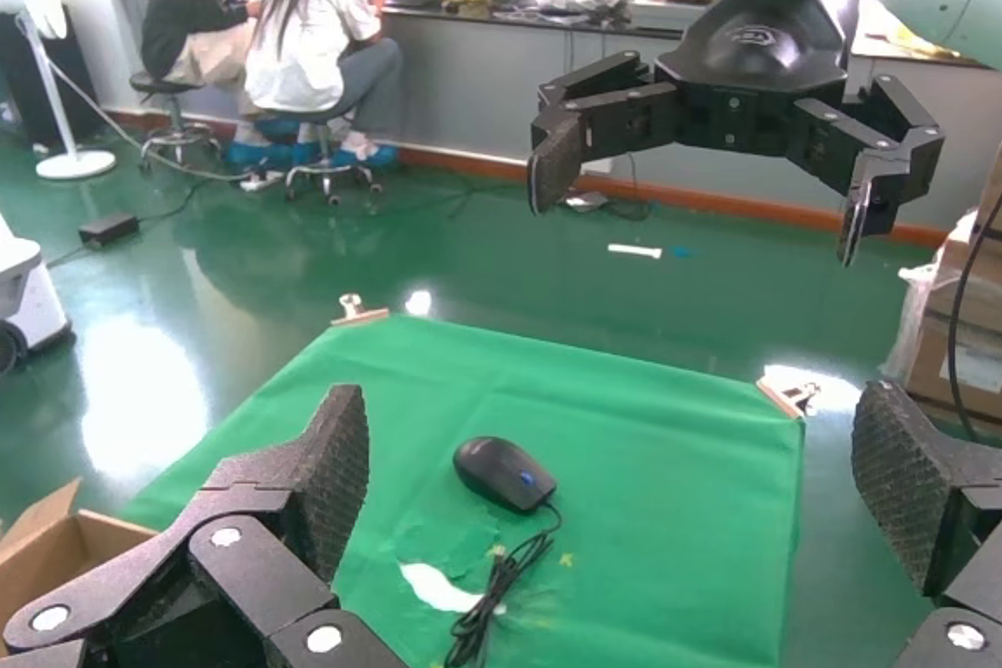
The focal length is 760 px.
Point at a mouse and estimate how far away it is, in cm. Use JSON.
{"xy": [505, 474], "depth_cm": 70.0}
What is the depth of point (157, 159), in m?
3.433
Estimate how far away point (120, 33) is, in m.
3.253
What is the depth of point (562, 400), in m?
0.838
